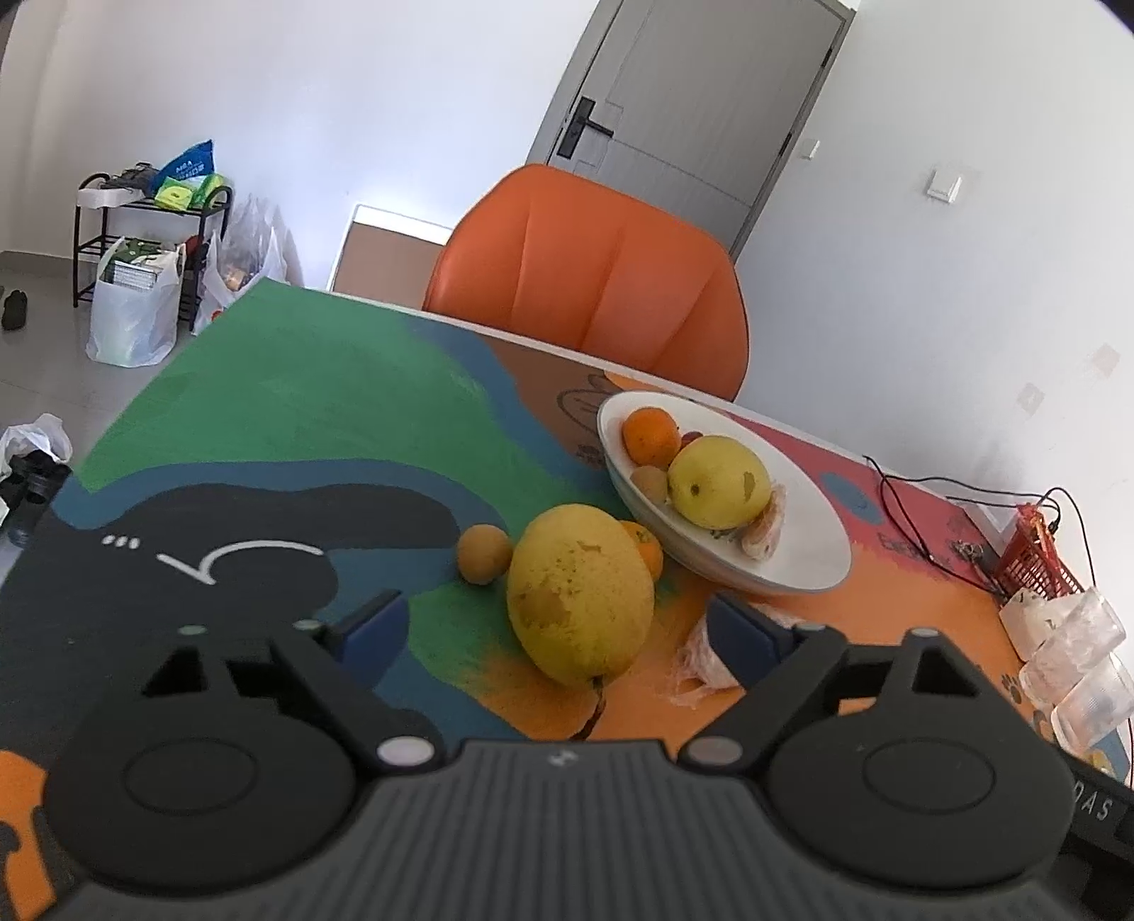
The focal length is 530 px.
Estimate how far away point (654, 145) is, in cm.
157.6
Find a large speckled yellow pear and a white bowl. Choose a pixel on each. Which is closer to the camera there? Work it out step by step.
Large speckled yellow pear: at (580, 586), depth: about 19.0 cm
White bowl: at (813, 557), depth: about 33.2 cm
Compare the depths: 19.0 < 33.2
Closer: large speckled yellow pear
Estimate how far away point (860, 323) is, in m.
1.22
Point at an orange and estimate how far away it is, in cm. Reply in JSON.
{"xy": [651, 436], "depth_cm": 35.0}
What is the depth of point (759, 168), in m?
1.66
